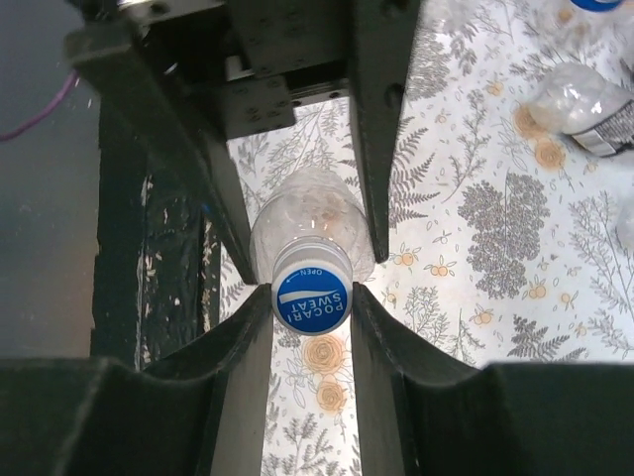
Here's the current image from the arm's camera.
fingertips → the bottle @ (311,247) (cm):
1.8
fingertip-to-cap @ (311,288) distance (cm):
1.7
